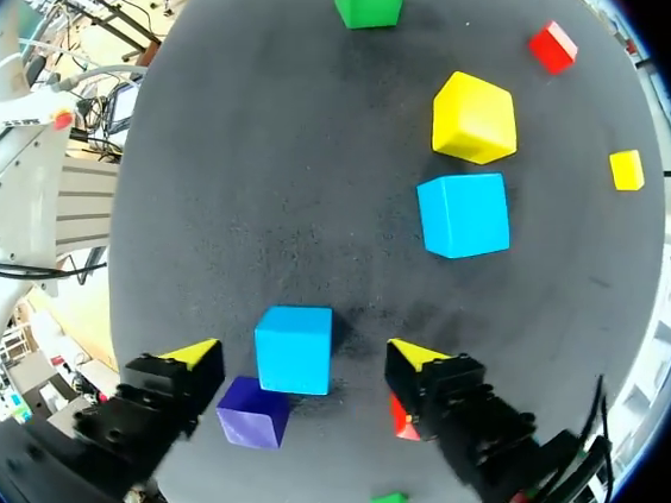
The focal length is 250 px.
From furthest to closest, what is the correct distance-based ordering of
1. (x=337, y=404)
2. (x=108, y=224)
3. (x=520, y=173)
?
(x=108, y=224)
(x=337, y=404)
(x=520, y=173)

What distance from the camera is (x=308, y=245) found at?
0.113m

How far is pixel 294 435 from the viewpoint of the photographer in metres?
0.130

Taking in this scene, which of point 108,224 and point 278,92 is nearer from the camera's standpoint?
point 278,92

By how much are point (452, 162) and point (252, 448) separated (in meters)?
0.221

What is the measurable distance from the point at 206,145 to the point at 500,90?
5.54 inches

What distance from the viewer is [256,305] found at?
0.118 meters

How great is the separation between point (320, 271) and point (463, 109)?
9.2cm

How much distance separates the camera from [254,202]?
0.366 ft

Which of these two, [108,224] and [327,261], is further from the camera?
[108,224]

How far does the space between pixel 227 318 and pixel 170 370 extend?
5.9 cm

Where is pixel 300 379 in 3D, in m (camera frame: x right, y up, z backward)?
(-0.013, -0.051, -0.089)

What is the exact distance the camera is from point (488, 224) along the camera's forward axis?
0.263 ft

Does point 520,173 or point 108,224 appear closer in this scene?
point 520,173

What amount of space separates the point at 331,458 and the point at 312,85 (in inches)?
8.99

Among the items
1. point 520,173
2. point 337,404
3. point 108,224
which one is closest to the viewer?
point 520,173

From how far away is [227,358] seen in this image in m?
0.124

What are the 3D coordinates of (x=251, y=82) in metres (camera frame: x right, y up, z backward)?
(-0.041, 0.088, -0.103)

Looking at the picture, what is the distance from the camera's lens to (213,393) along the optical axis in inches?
3.44

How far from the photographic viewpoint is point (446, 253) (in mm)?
86

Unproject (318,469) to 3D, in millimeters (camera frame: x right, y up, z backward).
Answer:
(-8, -163, -135)

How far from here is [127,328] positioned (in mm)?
127

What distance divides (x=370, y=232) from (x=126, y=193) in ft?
0.483
